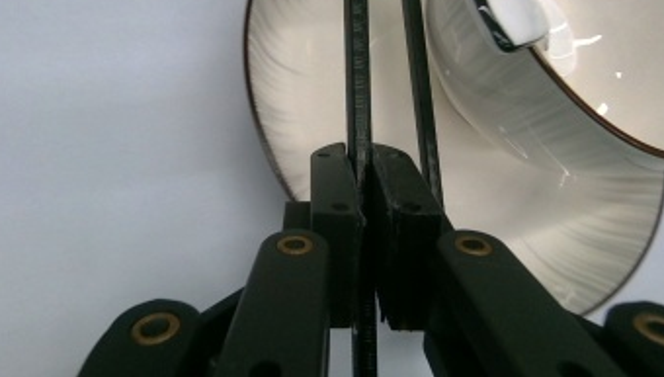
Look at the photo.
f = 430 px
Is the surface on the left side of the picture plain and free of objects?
Yes, the upper left area is just a plain, pale surface.
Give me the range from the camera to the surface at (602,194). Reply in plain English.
The surface at (602,194) sits 18.4 centimeters from the camera.
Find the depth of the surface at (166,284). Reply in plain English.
From where the picture was taken, the surface at (166,284) is about 13.7 centimeters away.
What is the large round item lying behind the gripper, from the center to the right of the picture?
A white plate with a dark rim
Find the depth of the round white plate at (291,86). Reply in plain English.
The round white plate at (291,86) is at a depth of 15.6 centimeters.
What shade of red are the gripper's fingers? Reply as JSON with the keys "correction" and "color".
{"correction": "The gripper's fingers are not red.", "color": "black"}
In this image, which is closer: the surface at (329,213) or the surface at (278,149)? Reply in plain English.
Looking at the surface at (329,213) and the surface at (278,149), the camera sits closer to the surface at (329,213).
